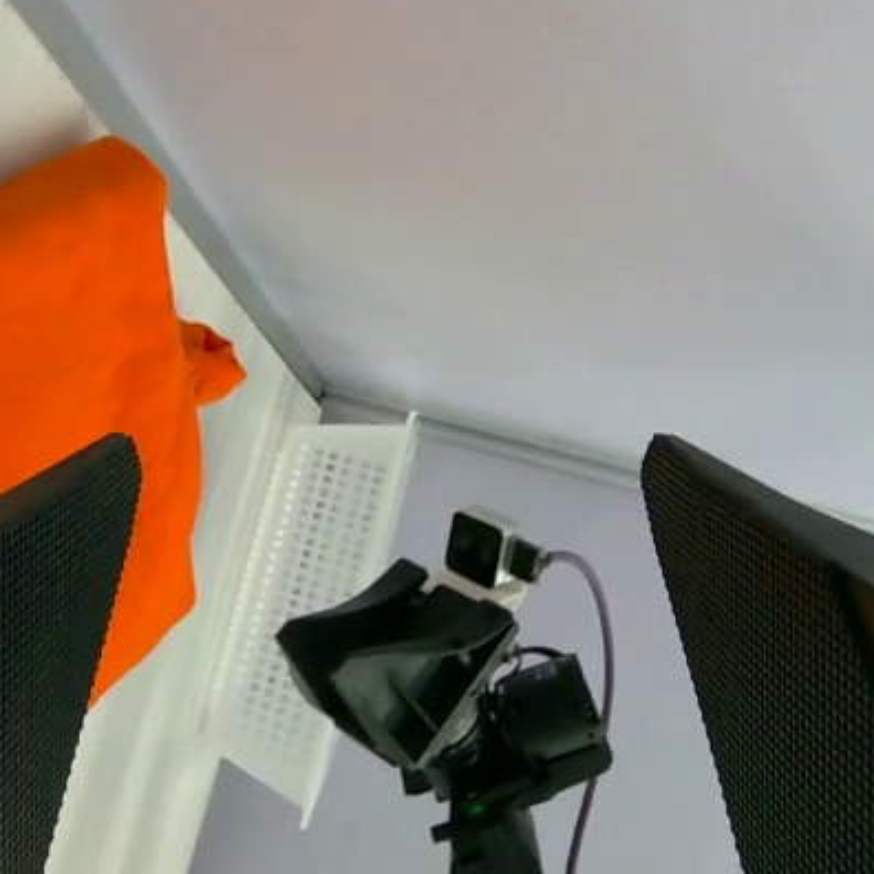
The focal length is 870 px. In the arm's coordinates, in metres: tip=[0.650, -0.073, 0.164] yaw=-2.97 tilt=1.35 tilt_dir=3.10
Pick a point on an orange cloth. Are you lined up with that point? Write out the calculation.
Orange cloth: at (16, 334)
Going straight down, the gripper lands: left of the picture
Offset right in the picture: about 0.042 m
Offset up in the picture: about -0.081 m
Picture right, in the arm's axes = (cos(yaw), sin(yaw)) = (cos(-2.97), sin(-2.97)) = (-0.985, -0.171)
Picture up, in the arm's axes = (-sin(yaw), cos(yaw)) = (0.171, -0.985)
Move = offset right * picture right + offset up * picture up = 0.042 * (-0.985, -0.171) + (-0.081) * (0.171, -0.985) = (-0.055, 0.073) m
New position = tip + move = (0.650, -0.073) + (-0.055, 0.073) = (0.595, 0.000) m
Length of the move = sqrt((-0.055)^2 + 0.073^2) = 0.091 m
Lined up (within 0.02 m)? 0.091 >= 0.02, so no
